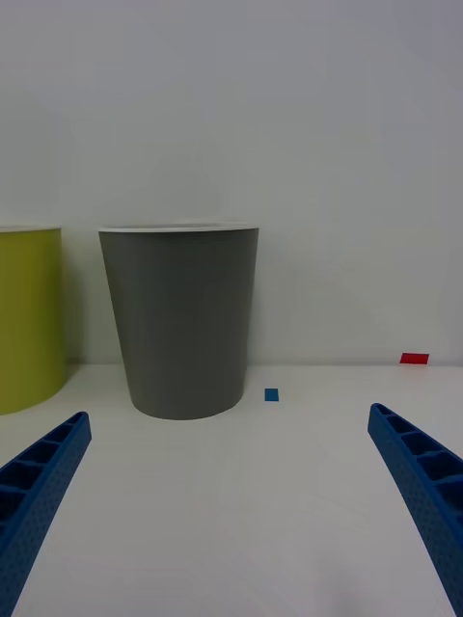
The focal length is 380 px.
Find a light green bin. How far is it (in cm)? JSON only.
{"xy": [27, 324], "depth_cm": 46.2}
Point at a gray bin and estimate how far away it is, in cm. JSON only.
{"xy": [181, 318], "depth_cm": 41.3}
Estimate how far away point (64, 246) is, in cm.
58.2
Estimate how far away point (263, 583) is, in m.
0.255
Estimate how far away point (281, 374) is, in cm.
58.2
